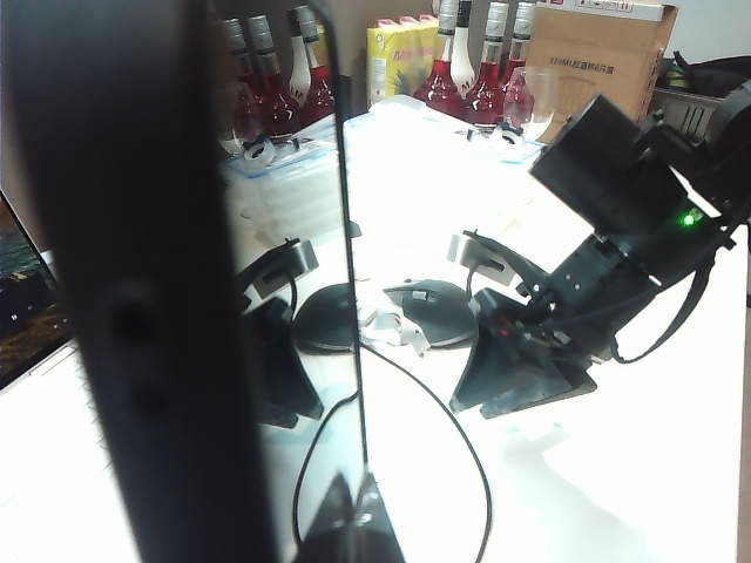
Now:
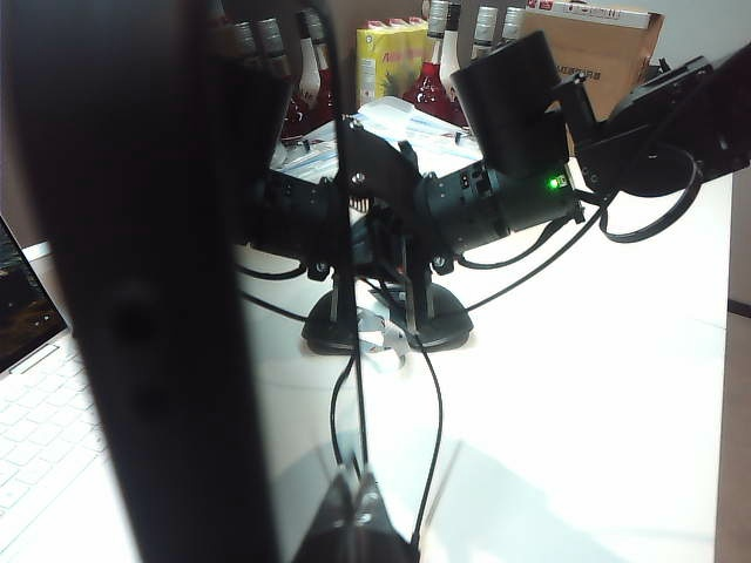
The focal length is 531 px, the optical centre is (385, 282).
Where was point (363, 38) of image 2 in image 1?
[373, 37]
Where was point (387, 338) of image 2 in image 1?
[404, 335]
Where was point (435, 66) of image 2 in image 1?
[446, 63]
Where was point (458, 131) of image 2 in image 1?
[470, 129]
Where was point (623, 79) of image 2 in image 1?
[637, 72]
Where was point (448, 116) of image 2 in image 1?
[460, 113]
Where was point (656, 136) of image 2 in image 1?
moved
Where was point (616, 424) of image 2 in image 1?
[635, 421]
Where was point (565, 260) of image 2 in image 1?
hidden
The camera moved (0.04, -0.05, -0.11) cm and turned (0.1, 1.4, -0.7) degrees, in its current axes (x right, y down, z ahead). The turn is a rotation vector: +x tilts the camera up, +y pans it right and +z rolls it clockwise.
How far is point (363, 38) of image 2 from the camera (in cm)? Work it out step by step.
In image 1: (373, 37)
Lens distortion: small
With the camera's turn undone = (373, 37) rotated by (-0.1, -1.4, 0.7) degrees = (363, 38)
Disparity in x = 363 - 363 = 0 px, too small to triangulate
Depth by eye ≈ 91.8 cm
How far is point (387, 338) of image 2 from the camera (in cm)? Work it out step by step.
In image 1: (404, 335)
Lens distortion: small
With the camera's turn undone = (404, 335) rotated by (-0.1, -1.4, 0.7) degrees = (390, 336)
Disparity in x = 390 - 387 = 3 px, too small to triangulate
Depth by eye ≈ 50.2 cm
